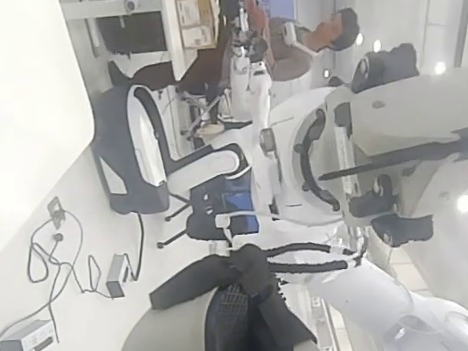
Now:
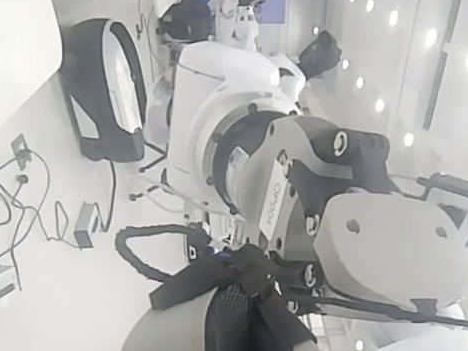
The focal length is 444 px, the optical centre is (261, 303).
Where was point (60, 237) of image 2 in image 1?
[93, 289]
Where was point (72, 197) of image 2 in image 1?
[103, 250]
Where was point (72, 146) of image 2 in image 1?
[102, 203]
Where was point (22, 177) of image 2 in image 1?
[57, 235]
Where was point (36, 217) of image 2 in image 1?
[71, 271]
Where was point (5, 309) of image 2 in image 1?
out of view
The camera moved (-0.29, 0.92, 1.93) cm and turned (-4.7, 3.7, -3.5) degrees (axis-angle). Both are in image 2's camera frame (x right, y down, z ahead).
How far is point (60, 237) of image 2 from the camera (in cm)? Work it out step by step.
Match in image 1: (93, 289)
Lens distortion: small
With the camera's turn undone = (93, 289) rotated by (4.7, -3.7, 3.5) degrees = (60, 240)
Disparity in y = 240 - 237 = 3 px, too small to triangulate
Depth by eye ≈ 226.3 cm
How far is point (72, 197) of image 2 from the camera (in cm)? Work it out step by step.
Match in image 1: (103, 250)
Lens distortion: small
With the camera's turn undone = (103, 250) rotated by (4.7, -3.7, 3.5) degrees = (72, 200)
Disparity in y = 200 - 197 = 3 px, too small to triangulate
Depth by eye ≈ 243.0 cm
